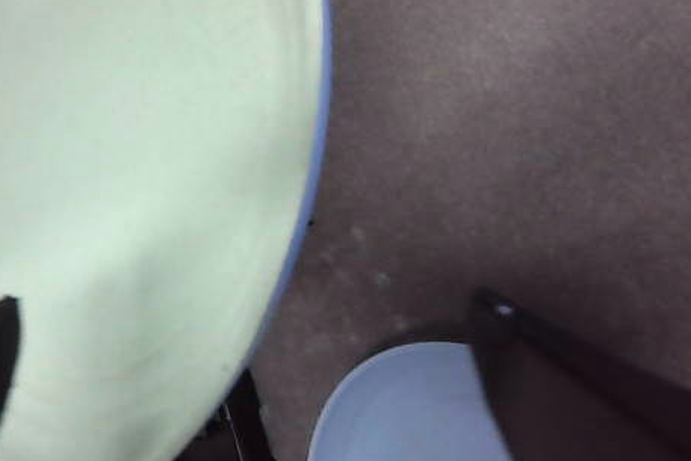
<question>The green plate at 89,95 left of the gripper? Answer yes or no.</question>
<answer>Yes.</answer>
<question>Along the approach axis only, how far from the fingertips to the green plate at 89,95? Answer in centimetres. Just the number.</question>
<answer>7.9</answer>
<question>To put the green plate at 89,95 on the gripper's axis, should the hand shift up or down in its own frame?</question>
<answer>up</answer>
